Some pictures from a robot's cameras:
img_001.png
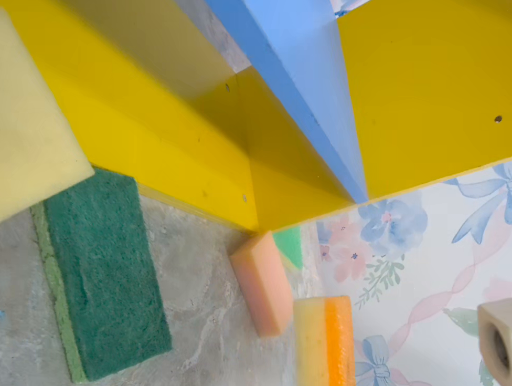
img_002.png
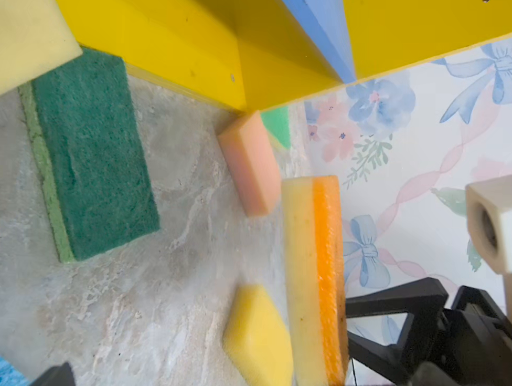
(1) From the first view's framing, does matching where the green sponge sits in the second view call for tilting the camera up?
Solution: no
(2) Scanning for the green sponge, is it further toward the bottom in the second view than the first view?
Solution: no
